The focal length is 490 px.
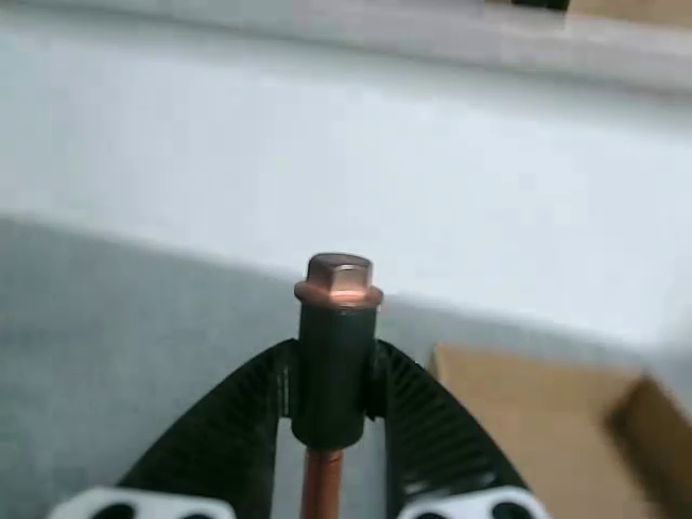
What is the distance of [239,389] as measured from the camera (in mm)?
103

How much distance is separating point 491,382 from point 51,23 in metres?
0.505

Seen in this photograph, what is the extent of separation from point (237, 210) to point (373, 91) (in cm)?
17.8

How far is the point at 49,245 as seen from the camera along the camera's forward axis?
1.653 feet

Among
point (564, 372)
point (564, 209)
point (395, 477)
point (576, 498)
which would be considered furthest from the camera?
point (564, 209)

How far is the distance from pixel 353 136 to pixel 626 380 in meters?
0.291

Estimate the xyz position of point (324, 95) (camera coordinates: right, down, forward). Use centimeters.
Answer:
(-3.0, -14.7, 43.6)

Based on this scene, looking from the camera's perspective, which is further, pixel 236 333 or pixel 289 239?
pixel 289 239

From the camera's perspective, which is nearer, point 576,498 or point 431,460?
point 431,460

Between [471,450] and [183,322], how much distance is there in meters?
0.357

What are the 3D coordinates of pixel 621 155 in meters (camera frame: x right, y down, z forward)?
(0.222, -0.089, 0.412)

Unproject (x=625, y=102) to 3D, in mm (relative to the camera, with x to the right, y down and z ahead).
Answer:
(218, -129, 399)

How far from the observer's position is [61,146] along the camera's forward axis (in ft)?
1.648

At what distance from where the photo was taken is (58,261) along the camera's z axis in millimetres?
475

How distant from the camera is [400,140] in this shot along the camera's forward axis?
43.8 cm

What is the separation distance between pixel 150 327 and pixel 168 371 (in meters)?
0.062

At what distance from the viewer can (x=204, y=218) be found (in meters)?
0.499

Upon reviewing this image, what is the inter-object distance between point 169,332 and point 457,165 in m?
0.283

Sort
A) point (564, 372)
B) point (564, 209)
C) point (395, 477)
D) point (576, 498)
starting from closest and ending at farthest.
point (395, 477)
point (576, 498)
point (564, 372)
point (564, 209)

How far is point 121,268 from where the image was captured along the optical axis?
1.570ft

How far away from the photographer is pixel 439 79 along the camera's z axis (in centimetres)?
41.6

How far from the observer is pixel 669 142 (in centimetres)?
40.3

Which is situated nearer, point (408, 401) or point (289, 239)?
point (408, 401)
